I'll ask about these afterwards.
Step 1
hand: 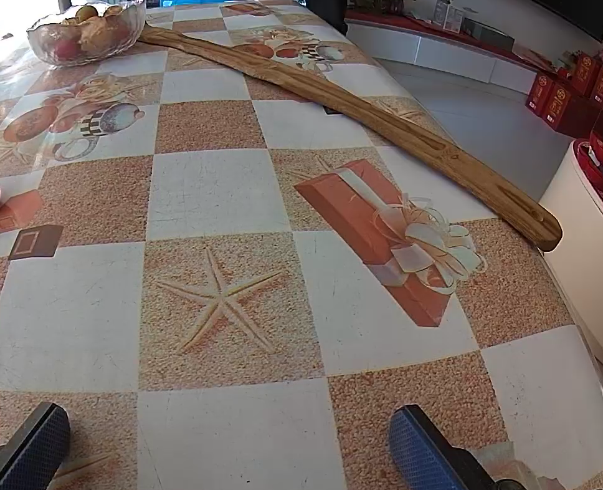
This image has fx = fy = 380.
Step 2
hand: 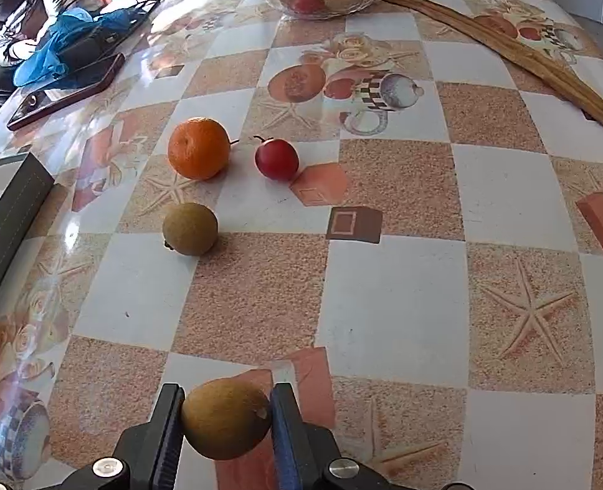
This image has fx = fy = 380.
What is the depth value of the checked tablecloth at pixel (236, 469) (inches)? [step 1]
roughly 3.7 inches

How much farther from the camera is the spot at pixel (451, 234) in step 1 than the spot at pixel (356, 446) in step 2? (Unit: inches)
2.0 inches

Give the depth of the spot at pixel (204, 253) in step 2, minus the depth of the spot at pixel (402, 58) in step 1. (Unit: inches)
-65.1 inches

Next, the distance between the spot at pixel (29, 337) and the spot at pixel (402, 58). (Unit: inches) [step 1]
roughly 83.2 inches

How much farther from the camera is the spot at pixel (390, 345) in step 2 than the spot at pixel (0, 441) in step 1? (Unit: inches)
2.4 inches

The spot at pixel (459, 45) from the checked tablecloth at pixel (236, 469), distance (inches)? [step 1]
roughly 88.5 inches

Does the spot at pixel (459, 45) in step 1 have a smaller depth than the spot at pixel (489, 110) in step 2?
no

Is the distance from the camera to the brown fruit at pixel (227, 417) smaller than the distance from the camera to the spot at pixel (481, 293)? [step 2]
yes

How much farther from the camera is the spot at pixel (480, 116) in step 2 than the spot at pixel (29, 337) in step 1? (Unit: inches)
3.8 inches

